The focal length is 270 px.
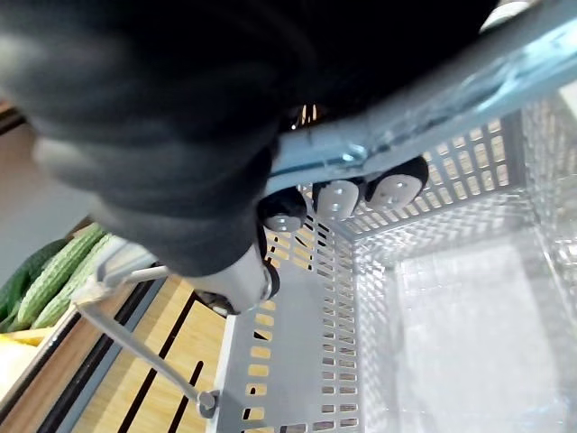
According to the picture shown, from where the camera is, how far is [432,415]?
27.3 centimetres

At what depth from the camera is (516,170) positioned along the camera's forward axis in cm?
26.8

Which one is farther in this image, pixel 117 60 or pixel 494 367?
pixel 494 367

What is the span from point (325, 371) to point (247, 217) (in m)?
0.26

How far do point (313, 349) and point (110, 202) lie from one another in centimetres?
25.9

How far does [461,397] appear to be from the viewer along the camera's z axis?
26.6 centimetres

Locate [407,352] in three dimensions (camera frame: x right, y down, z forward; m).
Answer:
(0.144, 0.143, 0.310)

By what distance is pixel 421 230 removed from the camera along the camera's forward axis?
34.4 centimetres

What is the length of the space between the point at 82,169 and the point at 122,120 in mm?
15

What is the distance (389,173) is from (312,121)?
3.3 centimetres

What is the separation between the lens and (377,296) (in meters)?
0.36

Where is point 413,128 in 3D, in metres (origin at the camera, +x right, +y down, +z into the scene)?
(0.031, -0.023, 0.063)

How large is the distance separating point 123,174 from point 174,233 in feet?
0.06

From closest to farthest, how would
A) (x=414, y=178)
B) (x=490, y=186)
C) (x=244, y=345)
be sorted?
1. (x=414, y=178)
2. (x=244, y=345)
3. (x=490, y=186)

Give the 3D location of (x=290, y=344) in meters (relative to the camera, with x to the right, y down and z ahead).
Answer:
(0.009, 0.107, 0.249)

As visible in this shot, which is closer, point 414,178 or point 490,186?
point 414,178

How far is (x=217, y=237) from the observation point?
0.07 meters

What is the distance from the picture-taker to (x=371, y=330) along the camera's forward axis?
0.34 m

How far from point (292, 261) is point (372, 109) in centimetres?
23.0

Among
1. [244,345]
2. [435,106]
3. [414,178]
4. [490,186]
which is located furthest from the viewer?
[490,186]

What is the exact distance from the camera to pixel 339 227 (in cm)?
37.3

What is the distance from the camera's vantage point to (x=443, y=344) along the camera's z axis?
29.6 cm

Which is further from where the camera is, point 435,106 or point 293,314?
point 293,314
